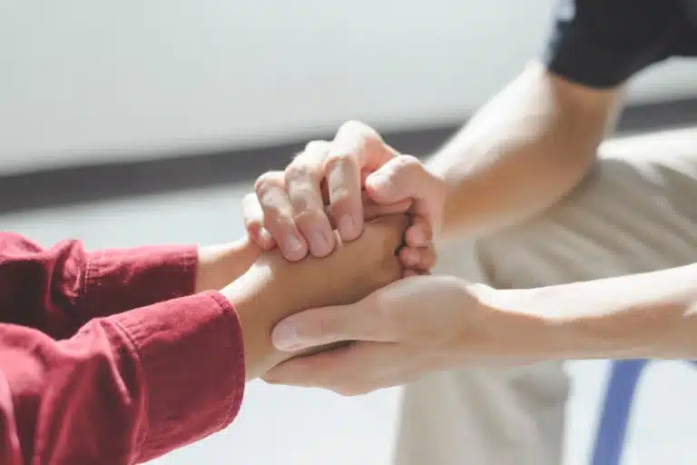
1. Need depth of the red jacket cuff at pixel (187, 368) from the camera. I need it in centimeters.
81.1
